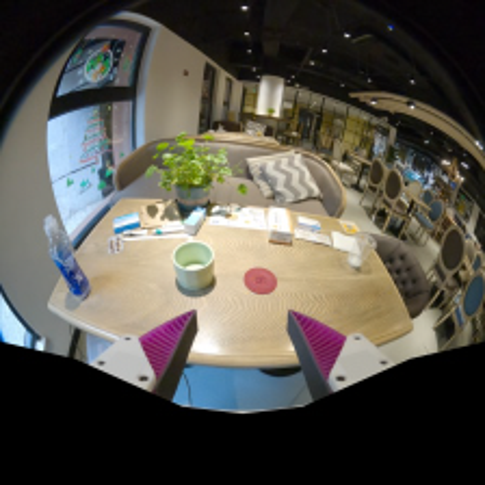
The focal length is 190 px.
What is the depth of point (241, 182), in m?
1.556
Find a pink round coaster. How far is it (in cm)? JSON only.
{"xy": [258, 280], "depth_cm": 50.4}
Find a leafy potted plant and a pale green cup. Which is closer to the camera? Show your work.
Leafy potted plant: pixel (193, 169), depth ~ 60.0 cm
Pale green cup: pixel (193, 260), depth ~ 50.0 cm
Comparison: 50.0 < 60.0
Closer to the camera: pale green cup
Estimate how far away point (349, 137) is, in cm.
508.5
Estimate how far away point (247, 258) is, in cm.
56.6
